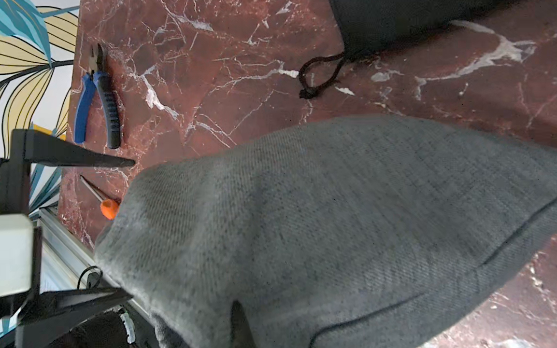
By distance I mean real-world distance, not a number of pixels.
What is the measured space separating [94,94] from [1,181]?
313 millimetres

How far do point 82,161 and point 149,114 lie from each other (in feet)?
0.628

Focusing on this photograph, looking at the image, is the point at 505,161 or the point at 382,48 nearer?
the point at 505,161

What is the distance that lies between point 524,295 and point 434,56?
149 millimetres

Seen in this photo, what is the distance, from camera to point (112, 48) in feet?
1.410

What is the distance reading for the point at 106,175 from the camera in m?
0.460

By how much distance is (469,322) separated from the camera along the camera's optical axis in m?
0.255

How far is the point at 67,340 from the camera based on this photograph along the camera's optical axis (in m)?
0.344

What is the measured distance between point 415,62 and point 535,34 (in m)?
0.063

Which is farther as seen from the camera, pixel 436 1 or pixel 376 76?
pixel 376 76

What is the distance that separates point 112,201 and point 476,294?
418 mm

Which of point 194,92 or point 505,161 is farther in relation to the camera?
point 194,92

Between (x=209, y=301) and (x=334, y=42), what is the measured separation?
0.784ft

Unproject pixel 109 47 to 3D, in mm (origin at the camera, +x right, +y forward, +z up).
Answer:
(-253, 435, 177)

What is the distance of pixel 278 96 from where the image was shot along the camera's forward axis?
0.306 m

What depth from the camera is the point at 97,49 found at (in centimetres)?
42.4

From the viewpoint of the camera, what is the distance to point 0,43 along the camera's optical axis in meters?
0.439

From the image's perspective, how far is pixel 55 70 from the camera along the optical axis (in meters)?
0.528

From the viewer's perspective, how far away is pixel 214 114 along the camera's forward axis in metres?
0.345

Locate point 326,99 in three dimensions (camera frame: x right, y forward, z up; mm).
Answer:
(38, 283, 60)

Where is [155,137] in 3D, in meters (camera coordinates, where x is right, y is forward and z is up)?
(-0.160, 0.397, 0.044)

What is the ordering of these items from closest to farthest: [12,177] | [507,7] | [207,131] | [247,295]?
[247,295]
[12,177]
[507,7]
[207,131]

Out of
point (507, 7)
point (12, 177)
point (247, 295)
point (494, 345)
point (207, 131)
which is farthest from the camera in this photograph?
point (207, 131)
